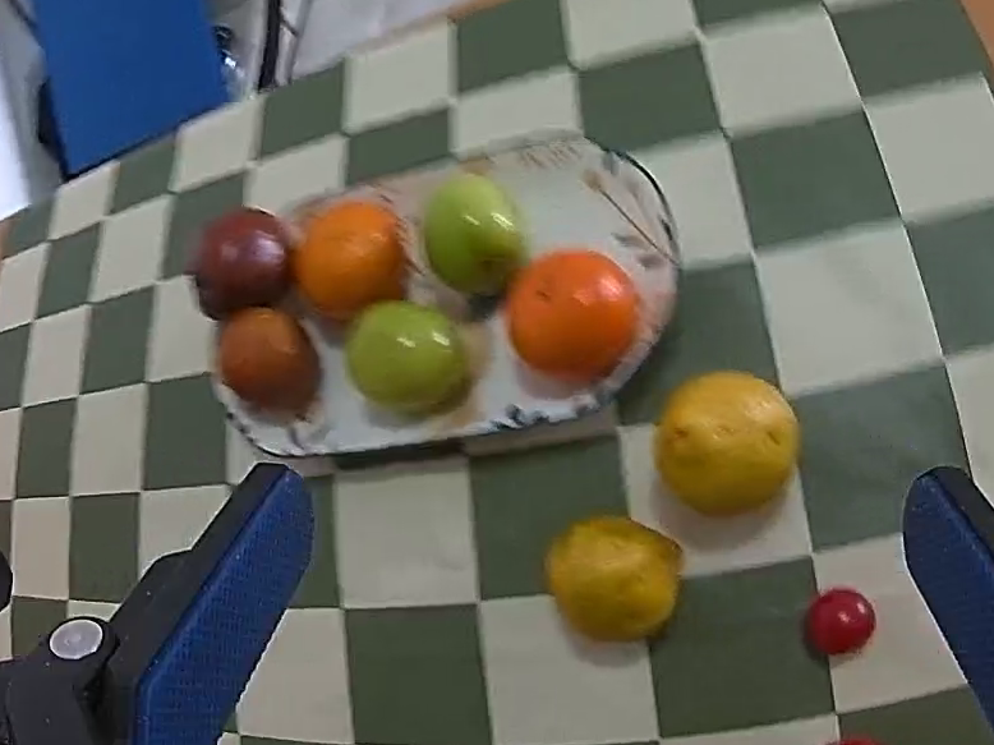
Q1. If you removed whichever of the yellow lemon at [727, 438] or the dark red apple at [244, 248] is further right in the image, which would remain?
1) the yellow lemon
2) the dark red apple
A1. 2

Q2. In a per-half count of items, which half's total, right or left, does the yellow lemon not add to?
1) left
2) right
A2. 1

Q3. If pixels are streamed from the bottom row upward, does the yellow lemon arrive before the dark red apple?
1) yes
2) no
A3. 1

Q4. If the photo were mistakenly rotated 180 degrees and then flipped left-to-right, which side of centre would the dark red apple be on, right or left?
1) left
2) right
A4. 1

